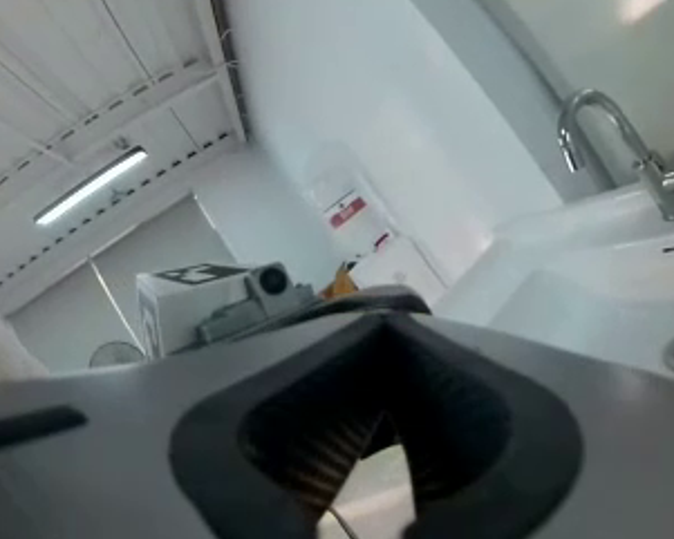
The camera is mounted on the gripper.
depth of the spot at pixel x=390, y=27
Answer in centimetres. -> The depth is 68.4 centimetres.
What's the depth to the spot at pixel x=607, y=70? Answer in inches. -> It's 17.5 inches away.
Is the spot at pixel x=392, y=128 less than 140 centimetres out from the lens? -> yes
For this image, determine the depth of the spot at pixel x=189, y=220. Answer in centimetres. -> 476.9 centimetres from the camera.
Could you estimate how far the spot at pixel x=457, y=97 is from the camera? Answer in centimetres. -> 67.2 centimetres, roughly.
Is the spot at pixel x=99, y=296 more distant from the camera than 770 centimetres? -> no
